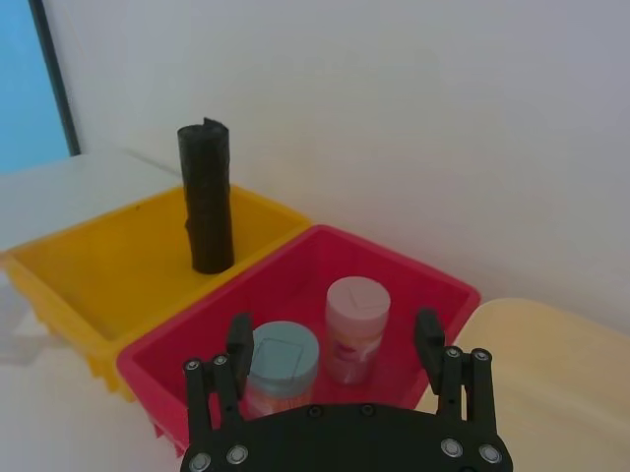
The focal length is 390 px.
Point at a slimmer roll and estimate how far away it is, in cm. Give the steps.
Pixel: (204, 143)
Edges: (185, 198), (228, 194)
Size in pixels = √((228 - 185)² + (198 - 194)²) = 43 px
Real size ≈ 4.1 cm
Distance from the camera = focal length · real size / size in pixels = 390 · 4.1 / 43 = 37.2 cm
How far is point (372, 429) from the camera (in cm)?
10.7
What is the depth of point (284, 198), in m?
0.502
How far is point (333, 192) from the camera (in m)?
0.457
